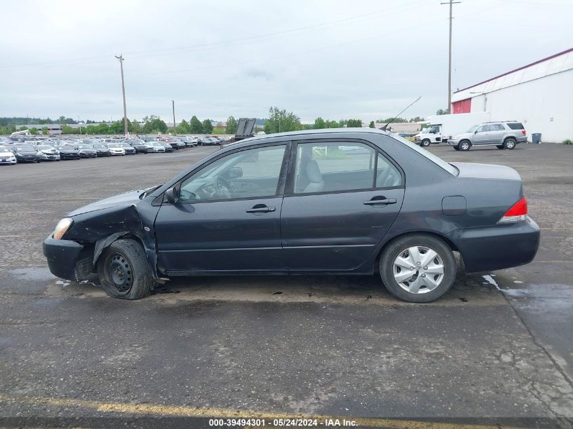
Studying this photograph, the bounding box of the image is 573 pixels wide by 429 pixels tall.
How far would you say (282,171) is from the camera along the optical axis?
466 cm

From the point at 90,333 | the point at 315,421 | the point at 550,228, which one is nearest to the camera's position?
the point at 315,421

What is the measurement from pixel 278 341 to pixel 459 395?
1427 mm

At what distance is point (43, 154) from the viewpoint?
37094mm

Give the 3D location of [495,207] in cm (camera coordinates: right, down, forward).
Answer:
(187, -6, 434)

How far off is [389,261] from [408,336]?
821 millimetres

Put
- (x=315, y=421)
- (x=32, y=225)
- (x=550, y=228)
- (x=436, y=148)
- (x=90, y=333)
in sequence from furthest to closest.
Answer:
(x=436, y=148)
(x=32, y=225)
(x=550, y=228)
(x=90, y=333)
(x=315, y=421)

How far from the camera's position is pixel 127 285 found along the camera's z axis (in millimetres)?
4949

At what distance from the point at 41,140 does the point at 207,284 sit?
51.3 metres

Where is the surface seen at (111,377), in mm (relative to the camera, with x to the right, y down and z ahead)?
(-1238, 1157, 3436)

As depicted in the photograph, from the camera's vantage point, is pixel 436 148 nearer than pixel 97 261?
No

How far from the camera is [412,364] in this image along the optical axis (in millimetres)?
3447

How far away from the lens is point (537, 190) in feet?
39.4

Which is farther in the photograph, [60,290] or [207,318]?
[60,290]

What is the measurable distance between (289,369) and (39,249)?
545 centimetres

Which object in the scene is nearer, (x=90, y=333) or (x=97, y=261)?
(x=90, y=333)

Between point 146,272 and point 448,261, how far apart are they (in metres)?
2.93

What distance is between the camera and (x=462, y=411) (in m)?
2.88

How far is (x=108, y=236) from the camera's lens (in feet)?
16.3

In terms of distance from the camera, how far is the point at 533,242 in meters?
4.37

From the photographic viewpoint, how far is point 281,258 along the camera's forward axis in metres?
4.60

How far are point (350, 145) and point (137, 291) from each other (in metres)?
2.56

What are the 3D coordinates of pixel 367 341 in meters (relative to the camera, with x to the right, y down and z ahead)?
(0.64, 1.00, 3.83)
